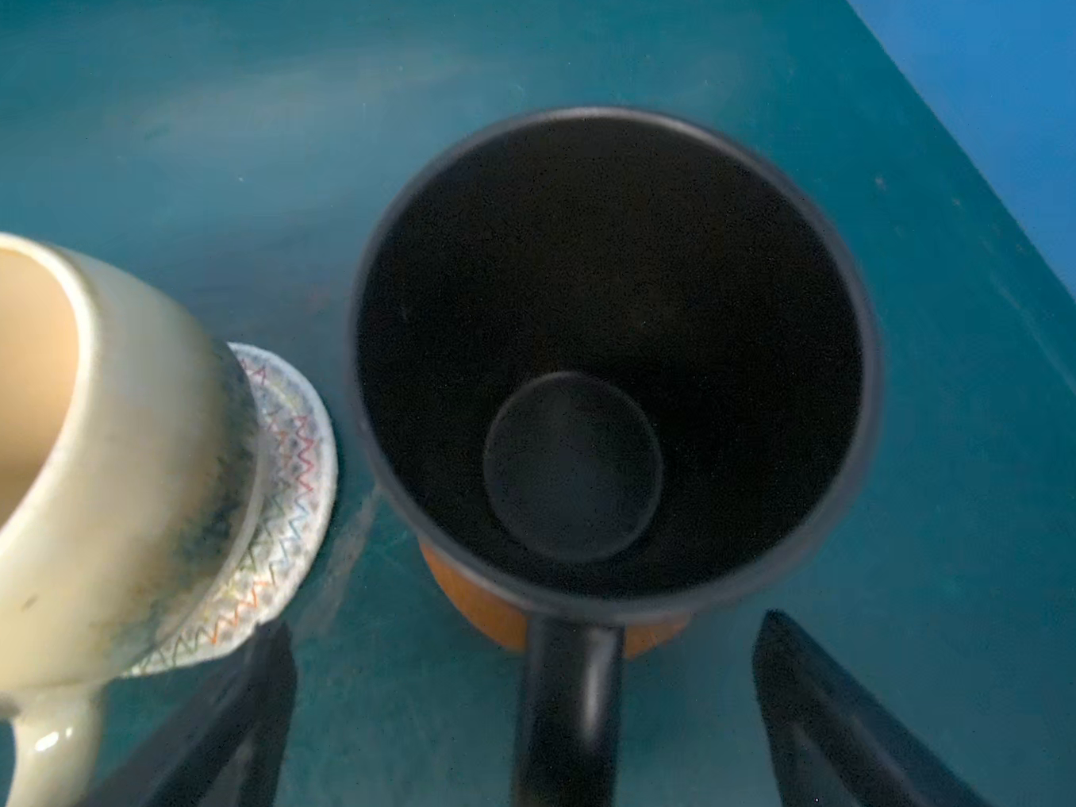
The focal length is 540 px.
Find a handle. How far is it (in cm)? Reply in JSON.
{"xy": [568, 710], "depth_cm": 7.9}
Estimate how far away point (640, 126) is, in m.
0.108
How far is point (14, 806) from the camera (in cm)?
11.7
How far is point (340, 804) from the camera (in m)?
0.150
